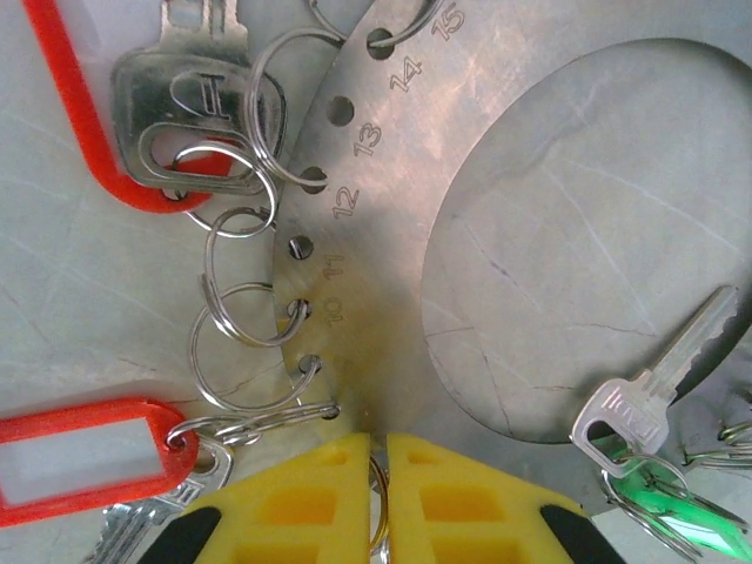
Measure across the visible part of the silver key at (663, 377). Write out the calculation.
True size ~ 5.4 cm
Opposite edges: (594, 459), (737, 291)
Size in the image = sqrt((737 - 594)**2 + (459 - 291)**2) = 221 px
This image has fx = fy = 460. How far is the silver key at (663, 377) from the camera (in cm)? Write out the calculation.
Distance from the camera = focal length * true size / size in the image = 460 * 5.4 / 221 = 11.2 cm
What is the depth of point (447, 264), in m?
0.092
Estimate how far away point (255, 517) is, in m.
0.062
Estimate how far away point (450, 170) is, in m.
0.081
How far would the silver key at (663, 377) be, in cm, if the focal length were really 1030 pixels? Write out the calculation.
Distance from the camera = focal length * true size / size in the image = 1030 * 5.4 / 221 = 25.2 cm
